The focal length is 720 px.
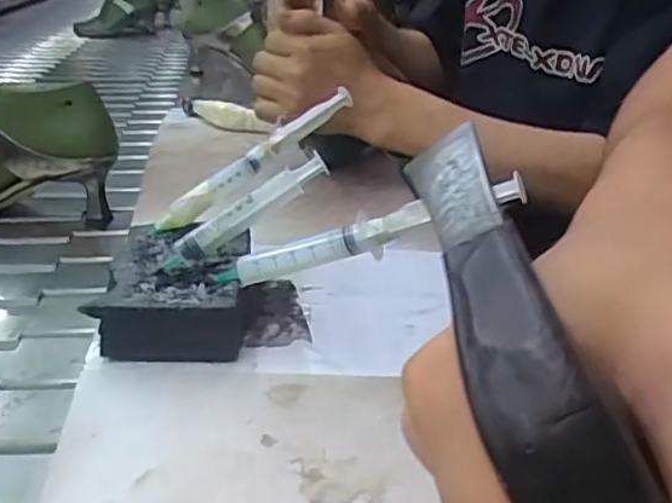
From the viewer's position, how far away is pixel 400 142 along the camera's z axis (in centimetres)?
66.8

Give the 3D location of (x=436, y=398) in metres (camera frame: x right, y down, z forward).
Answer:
(0.023, 0.034, 0.167)

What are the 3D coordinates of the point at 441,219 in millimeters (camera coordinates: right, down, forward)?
(28, -8, 193)

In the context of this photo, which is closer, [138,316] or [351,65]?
[138,316]

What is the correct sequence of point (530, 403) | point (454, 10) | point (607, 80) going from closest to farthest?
1. point (530, 403)
2. point (607, 80)
3. point (454, 10)

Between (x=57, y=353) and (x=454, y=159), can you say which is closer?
(x=454, y=159)

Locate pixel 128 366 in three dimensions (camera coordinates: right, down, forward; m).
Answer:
(-0.111, 0.062, 0.383)

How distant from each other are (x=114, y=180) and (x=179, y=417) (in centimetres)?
55.2

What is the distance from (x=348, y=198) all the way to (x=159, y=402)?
336 mm

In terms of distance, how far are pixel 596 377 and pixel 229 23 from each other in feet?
3.648

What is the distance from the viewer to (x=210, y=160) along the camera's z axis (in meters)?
0.766

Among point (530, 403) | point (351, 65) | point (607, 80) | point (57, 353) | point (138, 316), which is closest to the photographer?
point (530, 403)

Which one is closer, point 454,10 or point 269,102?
point 269,102

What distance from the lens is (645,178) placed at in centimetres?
22.1

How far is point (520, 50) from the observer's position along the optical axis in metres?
0.830

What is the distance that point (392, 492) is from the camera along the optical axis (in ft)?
1.010

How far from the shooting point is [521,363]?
5.52 inches

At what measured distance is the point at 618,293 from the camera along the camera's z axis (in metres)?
0.167

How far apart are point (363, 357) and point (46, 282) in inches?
12.65

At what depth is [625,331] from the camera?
6.25 inches

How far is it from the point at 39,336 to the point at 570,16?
1.903ft

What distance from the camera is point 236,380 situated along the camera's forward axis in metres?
0.376

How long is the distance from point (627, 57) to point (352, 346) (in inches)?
17.89
